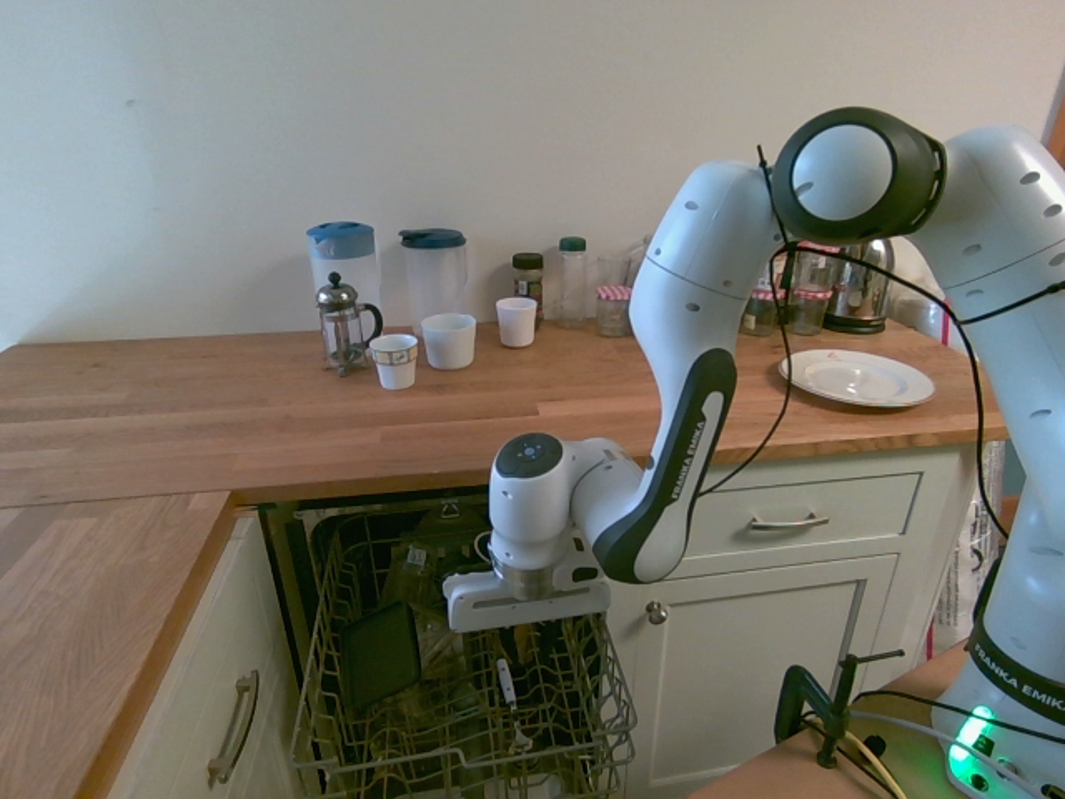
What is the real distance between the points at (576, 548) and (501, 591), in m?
0.100
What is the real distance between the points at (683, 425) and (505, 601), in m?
0.330
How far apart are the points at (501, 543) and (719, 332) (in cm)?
32.2
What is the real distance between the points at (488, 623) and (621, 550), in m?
0.243
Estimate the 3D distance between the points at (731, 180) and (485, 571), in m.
0.488
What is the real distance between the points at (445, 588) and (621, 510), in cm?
24.8
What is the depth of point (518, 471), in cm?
67.3
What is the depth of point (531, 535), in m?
0.697
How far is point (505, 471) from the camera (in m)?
0.682
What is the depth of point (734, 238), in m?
0.561
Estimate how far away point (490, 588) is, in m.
0.767
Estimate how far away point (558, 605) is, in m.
0.802
